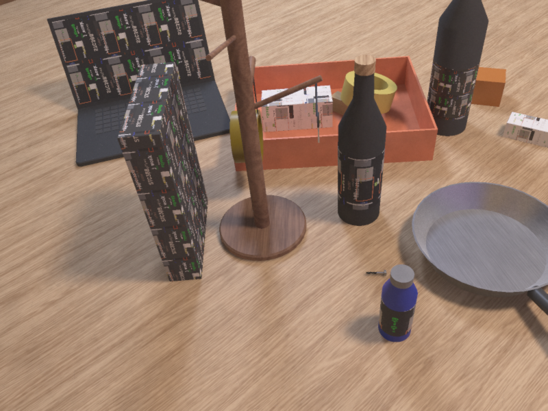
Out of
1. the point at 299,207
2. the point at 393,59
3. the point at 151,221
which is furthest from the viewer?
the point at 393,59

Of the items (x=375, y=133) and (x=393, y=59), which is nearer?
(x=375, y=133)

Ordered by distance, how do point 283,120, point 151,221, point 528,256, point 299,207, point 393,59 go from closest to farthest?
point 151,221, point 528,256, point 299,207, point 283,120, point 393,59

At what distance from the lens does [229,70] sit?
1346mm

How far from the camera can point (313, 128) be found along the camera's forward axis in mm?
1112

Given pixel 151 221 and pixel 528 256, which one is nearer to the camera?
pixel 151 221

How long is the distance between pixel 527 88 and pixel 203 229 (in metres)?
0.83

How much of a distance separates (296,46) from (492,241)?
2.727 feet

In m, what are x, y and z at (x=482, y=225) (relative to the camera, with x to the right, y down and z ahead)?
(0.360, 0.035, 0.859)

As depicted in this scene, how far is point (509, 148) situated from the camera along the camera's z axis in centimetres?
101.1

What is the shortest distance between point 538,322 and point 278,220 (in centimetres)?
43.7

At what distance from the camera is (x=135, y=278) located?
0.84 m

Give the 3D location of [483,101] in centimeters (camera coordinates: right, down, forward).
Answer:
(47.1, -23.5, 112.1)

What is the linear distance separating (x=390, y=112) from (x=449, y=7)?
27.4 centimetres

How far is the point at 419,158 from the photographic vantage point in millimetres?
1000

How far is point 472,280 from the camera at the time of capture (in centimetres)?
77.8

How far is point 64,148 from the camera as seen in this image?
1144 millimetres

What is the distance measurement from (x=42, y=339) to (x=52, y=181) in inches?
15.78

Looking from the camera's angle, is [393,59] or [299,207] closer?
[299,207]

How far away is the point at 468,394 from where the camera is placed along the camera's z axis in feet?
2.14

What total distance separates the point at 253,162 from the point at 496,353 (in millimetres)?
447

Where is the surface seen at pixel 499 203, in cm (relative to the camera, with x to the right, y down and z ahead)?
(39.6, -0.4, 87.4)

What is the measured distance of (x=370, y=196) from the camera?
0.84 meters
